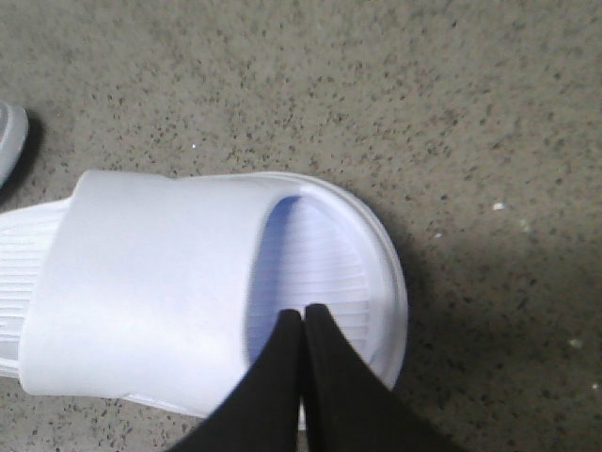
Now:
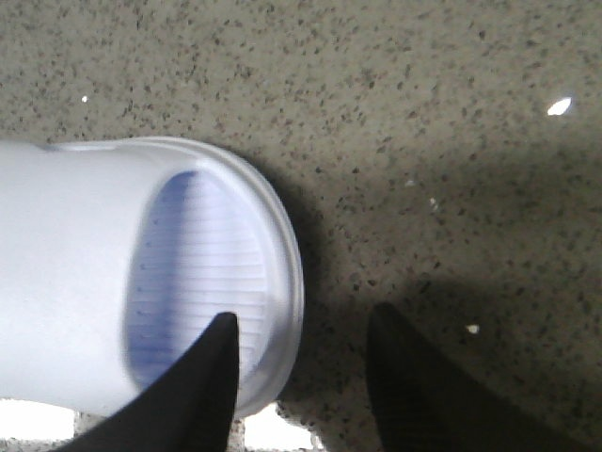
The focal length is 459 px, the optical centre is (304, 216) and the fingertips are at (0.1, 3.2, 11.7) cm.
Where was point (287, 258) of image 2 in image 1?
[390, 268]
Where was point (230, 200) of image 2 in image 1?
[331, 220]
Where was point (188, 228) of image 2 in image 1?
[292, 248]
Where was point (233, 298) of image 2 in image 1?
[338, 308]
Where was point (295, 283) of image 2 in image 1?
[399, 292]
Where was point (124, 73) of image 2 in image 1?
[229, 124]
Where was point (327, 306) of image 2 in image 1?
[424, 323]
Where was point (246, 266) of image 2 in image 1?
[348, 279]
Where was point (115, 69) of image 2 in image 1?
[221, 121]
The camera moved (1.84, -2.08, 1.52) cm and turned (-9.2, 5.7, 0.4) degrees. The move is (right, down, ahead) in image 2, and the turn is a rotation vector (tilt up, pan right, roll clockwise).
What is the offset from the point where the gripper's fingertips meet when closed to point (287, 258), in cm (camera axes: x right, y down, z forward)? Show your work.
In image 1: (390, 268)
Lens distortion: small
Without the rotation = (390, 268) rotated by (9.2, -5.7, -0.4) degrees = (343, 193)
Parallax in y = 193 - 258 = -65 px
Pixels from centre = 193 - 216 = -23 px
Depth = (focal length * move down - pixels from centre * move ahead) / parallax = (459 * (-2.08) - (-23) * 1.52) / (-65) = (-954.72 - (-34.96)) / (-65) = -919.76 / (-65) = 14.2 cm
Right of the camera = (x - centre x) * depth / focal length = (287 - 304) * 14.2 / 459 = -0.5 cm
Down from the camera = (y - centre y) * depth / focal length = (258 - 216) * 14.2 / 459 = 1.3 cm
Offset = (right, down, depth) - fingertips = (-0.5, 1.3, 14.2) - (0.1, 3.2, 11.7) = (-0.6, -1.9, 2.5) cm
Is that point where the fingertips would close? no
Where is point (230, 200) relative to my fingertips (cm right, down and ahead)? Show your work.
In image 1: (331, 220)
Lens distortion: small
Without the rotation = (331, 220) rotated by (9.2, -5.7, -0.4) degrees = (285, 146)
Parallax in x = 285 - 230 = 55 px
Pixels from centre = 285 - 304 = -19 px
Depth = (focal length * move right - pixels from centre * move ahead) / parallax = (459 * 1.84 - (-19) * 1.52) / 55 = (844.56 - (-28.88)) / 55 = 873.44 / 55 = 15.9 cm
Right of the camera = (x - centre x) * depth / focal length = (230 - 304) * 15.9 / 459 = -2.6 cm
Down from the camera = (y - centre y) * depth / focal length = (200 - 216) * 15.9 / 459 = -0.6 cm
Offset = (right, down, depth) - fingertips = (-2.6, -0.6, 15.9) - (0.1, 3.2, 11.7) = (-2.7, -3.8, 4.2) cm
Is that point where the fingertips would close? no
